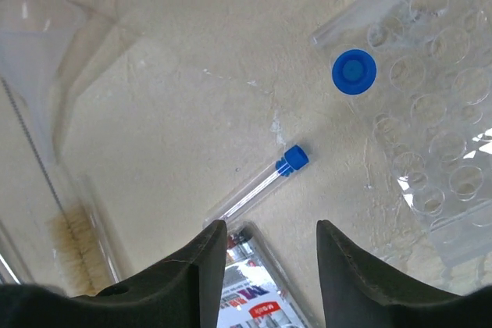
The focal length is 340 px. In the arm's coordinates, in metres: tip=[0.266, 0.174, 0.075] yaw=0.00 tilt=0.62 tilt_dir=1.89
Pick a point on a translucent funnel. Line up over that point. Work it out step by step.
Translucent funnel: pixel (19, 30)
Going straight down, the gripper lands at: (294, 186)
Error right in the image ≈ -0.170 m
Error up in the image ≈ 0.091 m
Image right, in the arm's axes = (cos(yaw), sin(yaw)) = (cos(0.00), sin(0.00)) = (1.000, 0.000)
Image up, in the arm's axes = (-sin(yaw), cos(yaw)) = (0.000, 1.000)
Move = error right × image right + error up × image up = -0.170 × (1.000, 0.000) + 0.091 × (0.000, 1.000) = (-0.170, 0.091) m
Goal = tip + move = (0.266, 0.174) + (-0.170, 0.091) = (0.096, 0.265) m
Distance to move = √((-0.170)² + 0.091²) = 0.193 m
Lined up before the move (within 0.02 m)? 0.193 ≥ 0.02, so no
